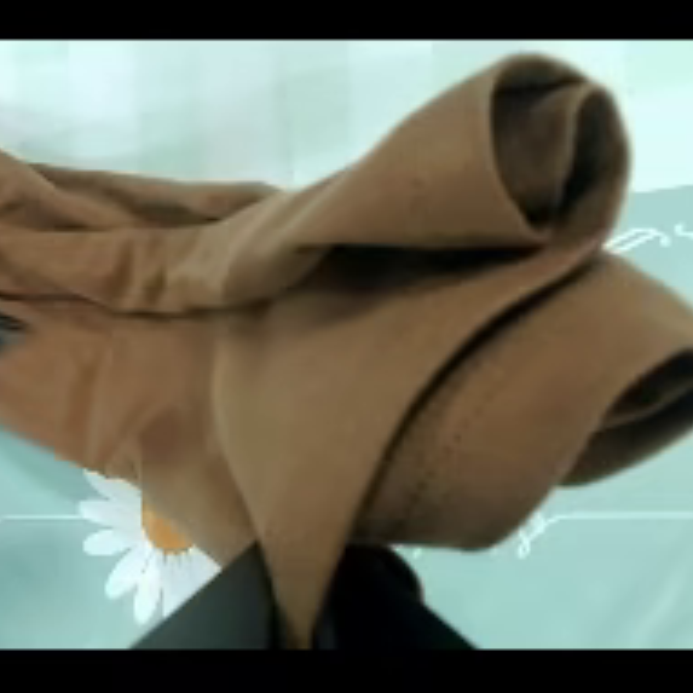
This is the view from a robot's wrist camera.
### Less than 90 cm from the camera: is that where the spot at pixel (687,546) is? Yes or no?
Yes.

### What's the depth to the spot at pixel (107,107)? A rough figure will do.
Around 45 cm.

### Of the two, the spot at pixel (56,103) and the spot at pixel (455,614), which one is farther back?
The spot at pixel (56,103).

### Could you estimate how far the spot at pixel (103,600) is from the camera? A rough figure will do.
Around 42 cm.

